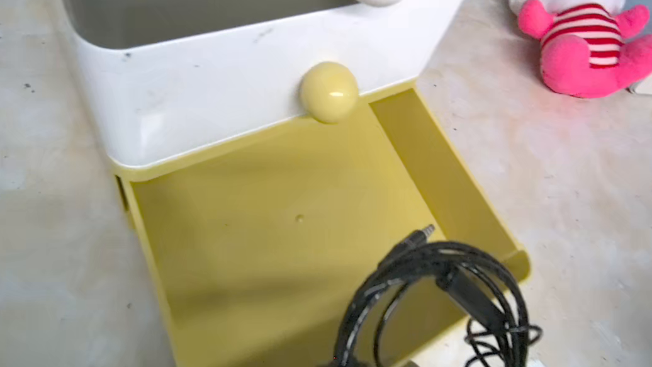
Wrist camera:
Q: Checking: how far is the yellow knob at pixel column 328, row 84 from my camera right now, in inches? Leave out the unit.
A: 7.8
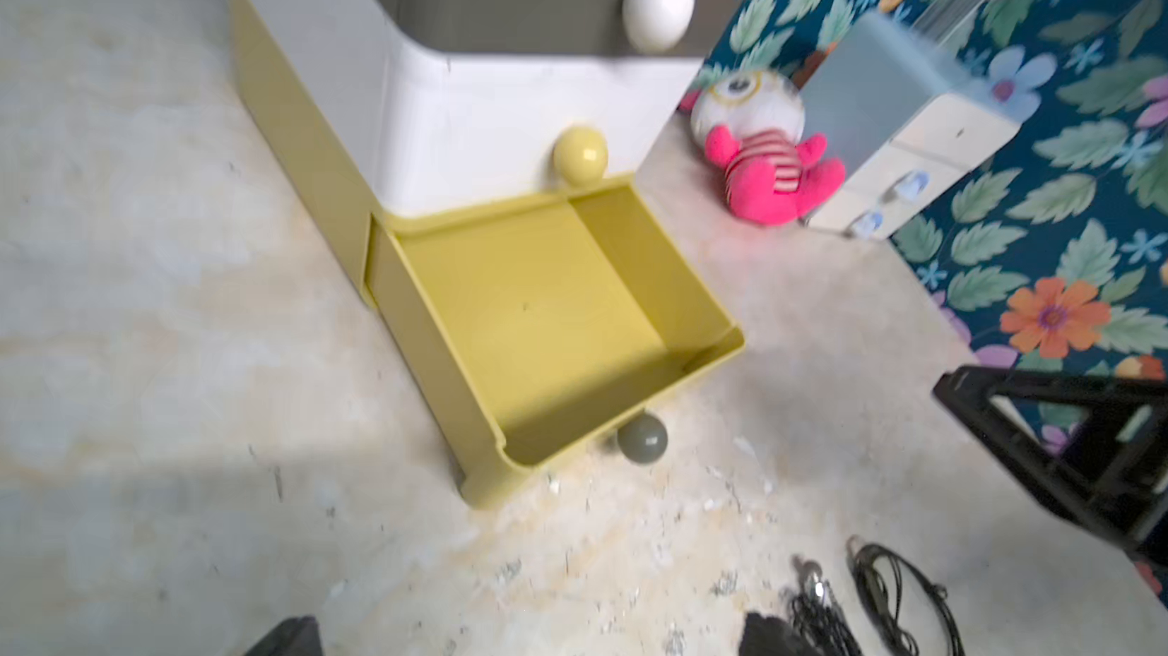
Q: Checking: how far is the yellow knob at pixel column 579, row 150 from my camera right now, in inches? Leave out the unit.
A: 9.4
